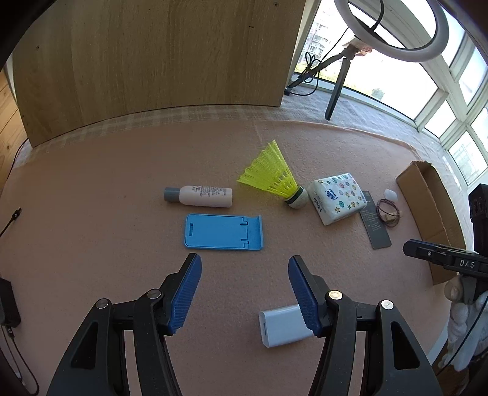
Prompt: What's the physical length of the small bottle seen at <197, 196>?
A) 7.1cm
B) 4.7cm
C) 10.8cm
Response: A

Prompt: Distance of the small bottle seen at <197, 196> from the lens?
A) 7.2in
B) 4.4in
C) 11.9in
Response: A

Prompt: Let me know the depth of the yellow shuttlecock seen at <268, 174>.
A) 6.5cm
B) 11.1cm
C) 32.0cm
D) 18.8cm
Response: D

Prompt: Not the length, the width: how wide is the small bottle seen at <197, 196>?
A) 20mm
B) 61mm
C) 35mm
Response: A

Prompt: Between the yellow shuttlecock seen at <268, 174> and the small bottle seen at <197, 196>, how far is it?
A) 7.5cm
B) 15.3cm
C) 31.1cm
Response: A

